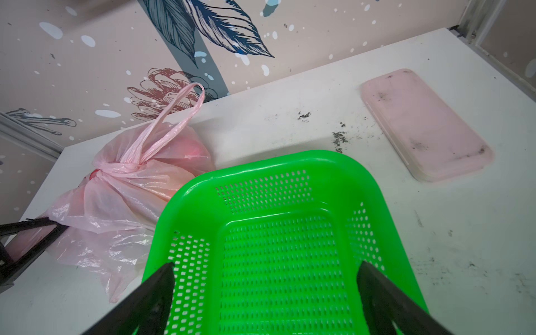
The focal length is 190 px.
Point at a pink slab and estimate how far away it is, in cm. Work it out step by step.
Position in the image: (423, 124)
Endpoints: (391, 72), (460, 175)
Size in pixels = √((460 - 391)² + (175 - 72)²) = 124 px
True size ≈ 19.7 cm
Depth = focal length · true size / size in pixels = 190 · 19.7 / 124 = 30.2 cm
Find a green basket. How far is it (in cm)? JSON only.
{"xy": [289, 162], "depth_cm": 23.6}
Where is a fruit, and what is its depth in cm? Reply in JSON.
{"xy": [188, 148], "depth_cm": 34.4}
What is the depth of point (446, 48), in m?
0.376
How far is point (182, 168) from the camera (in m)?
0.311
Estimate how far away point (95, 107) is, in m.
0.535
